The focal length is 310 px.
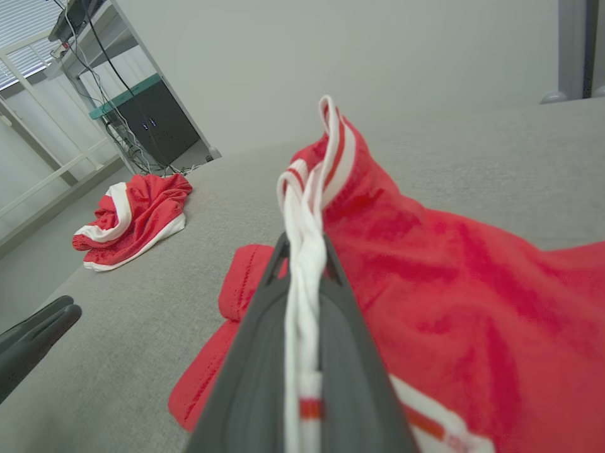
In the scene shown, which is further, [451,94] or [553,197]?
[451,94]

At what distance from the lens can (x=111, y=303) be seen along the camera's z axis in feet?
1.050

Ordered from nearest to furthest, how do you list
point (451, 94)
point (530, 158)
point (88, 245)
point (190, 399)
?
point (190, 399) < point (530, 158) < point (88, 245) < point (451, 94)

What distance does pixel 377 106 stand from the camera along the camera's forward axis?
67.5 cm

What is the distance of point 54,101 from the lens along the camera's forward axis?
98.65 inches

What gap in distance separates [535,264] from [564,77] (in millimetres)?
533

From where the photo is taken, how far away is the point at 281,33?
673 millimetres

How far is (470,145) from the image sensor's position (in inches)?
10.47

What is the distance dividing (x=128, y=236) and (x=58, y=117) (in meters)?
2.953

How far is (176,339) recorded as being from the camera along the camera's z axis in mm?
234

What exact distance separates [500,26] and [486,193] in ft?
1.445

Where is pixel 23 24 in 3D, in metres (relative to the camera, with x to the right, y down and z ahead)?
(-2.142, -1.547, 2.257)

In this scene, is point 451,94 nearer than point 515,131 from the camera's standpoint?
No

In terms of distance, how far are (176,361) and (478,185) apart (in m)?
0.249

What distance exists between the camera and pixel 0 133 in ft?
7.736

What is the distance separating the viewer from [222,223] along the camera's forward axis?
1.125 feet

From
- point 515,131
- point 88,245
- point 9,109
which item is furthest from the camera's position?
point 9,109

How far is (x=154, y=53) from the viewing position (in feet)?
2.978

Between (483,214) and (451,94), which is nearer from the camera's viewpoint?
(483,214)

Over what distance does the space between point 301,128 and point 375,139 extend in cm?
50.7

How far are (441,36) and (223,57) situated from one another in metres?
0.542

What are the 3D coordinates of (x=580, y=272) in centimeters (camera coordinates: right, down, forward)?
(12.1, 2.0, 12.8)

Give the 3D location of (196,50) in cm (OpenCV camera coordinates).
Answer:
(-28.7, -48.0, 83.3)
